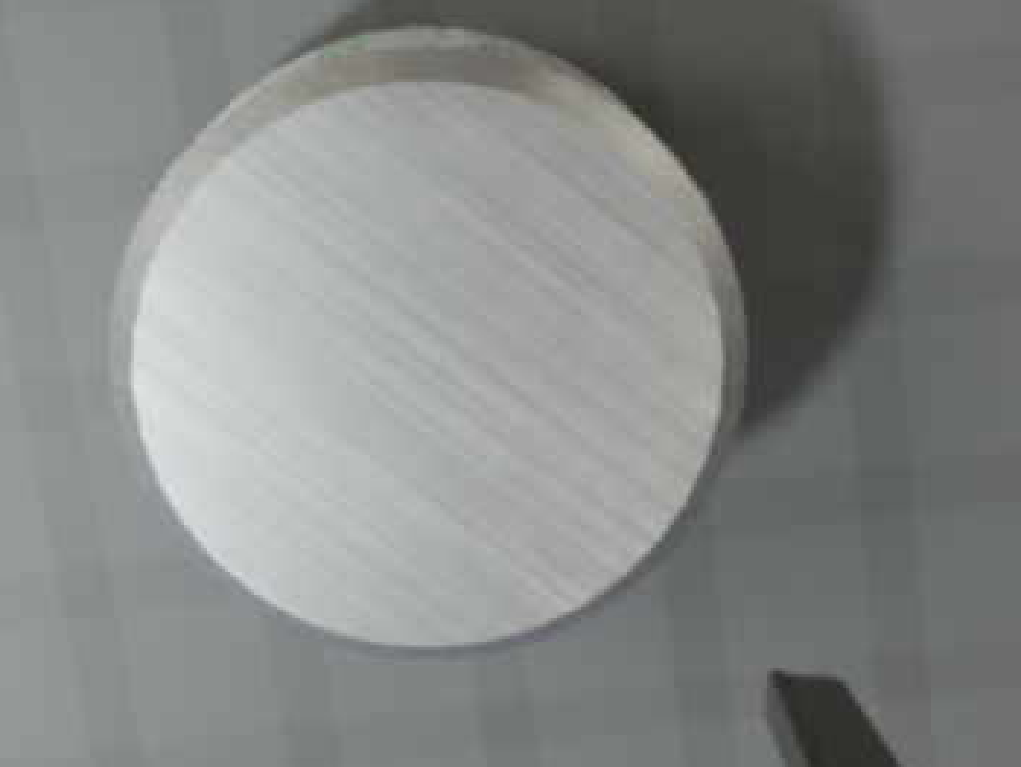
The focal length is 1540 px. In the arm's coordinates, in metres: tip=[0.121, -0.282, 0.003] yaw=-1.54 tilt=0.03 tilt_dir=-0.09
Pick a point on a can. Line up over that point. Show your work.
Can: at (427, 345)
Where the gripper would land: (333, 404)
Error right in the picture ≈ 0.012 m
Error up in the picture ≈ 0.009 m
Picture right, in the arm's axes = (cos(yaw), sin(yaw)) = (cos(-1.54), sin(-1.54)) = (0.031, -1.000)
Picture up, in the arm's axes = (-sin(yaw), cos(yaw)) = (1.000, 0.031)
Move = error right × picture right + error up × picture up = 0.012 × (0.031, -1.000) + 0.009 × (1.000, 0.031) = (0.009, -0.012) m
Goal = tip + move = (0.121, -0.282) + (0.009, -0.012) = (0.130, -0.294) m
Length of the move = √(0.009² + (-0.012)²) = 0.015 m
Lined up before the move (within 0.02 m)? 0.015 < 0.02, so yes
